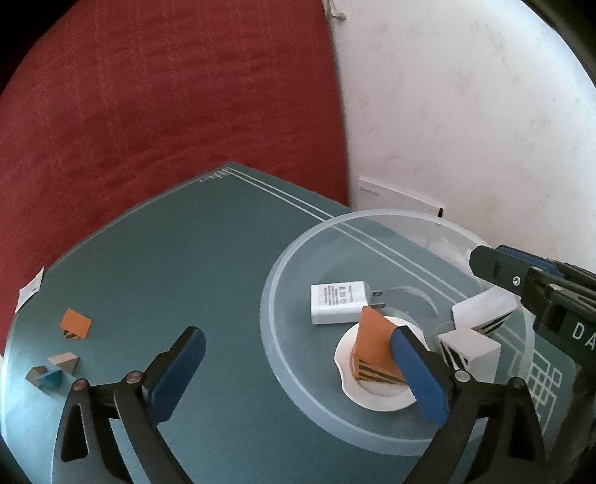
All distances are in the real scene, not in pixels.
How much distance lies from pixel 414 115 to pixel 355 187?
43.4 cm

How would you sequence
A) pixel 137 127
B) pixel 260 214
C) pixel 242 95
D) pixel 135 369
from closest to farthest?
1. pixel 135 369
2. pixel 260 214
3. pixel 137 127
4. pixel 242 95

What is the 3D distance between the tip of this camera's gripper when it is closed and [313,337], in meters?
0.031

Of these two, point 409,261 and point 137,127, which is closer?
point 409,261

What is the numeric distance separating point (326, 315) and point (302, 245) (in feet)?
0.203

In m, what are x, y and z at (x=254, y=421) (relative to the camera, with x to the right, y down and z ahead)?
(-0.028, 0.099, 0.112)

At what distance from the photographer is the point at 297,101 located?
2.048 feet

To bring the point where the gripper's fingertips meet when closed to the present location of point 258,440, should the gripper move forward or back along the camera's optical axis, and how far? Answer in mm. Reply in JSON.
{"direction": "back", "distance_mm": 29}

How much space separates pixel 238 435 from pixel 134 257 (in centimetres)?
29.0

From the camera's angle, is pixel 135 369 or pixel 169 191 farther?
pixel 169 191

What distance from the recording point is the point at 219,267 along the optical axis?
0.746 ft

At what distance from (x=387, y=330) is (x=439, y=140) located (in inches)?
28.75

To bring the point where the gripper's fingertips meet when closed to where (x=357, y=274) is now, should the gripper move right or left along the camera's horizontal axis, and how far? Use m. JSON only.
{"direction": "right", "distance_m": 0.048}

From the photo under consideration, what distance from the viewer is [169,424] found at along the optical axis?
107 millimetres

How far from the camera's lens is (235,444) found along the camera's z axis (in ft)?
0.327

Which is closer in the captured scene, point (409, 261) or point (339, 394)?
point (339, 394)

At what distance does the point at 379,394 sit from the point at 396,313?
0.068 m

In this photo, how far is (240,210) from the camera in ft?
1.040

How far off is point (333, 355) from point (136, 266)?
27.4cm

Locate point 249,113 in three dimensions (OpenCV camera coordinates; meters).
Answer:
(-0.144, -0.407, 0.556)

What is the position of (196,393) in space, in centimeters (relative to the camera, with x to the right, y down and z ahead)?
(-7.2, 9.4, 12.8)

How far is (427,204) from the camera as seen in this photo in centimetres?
72.8

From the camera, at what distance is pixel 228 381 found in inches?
5.29

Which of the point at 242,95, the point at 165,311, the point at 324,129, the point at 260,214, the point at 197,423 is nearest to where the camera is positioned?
the point at 197,423

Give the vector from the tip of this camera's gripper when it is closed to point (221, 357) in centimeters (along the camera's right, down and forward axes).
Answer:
(-5.7, 3.8, 1.9)

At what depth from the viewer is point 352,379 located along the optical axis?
0.363 ft

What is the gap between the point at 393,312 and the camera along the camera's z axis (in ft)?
0.518
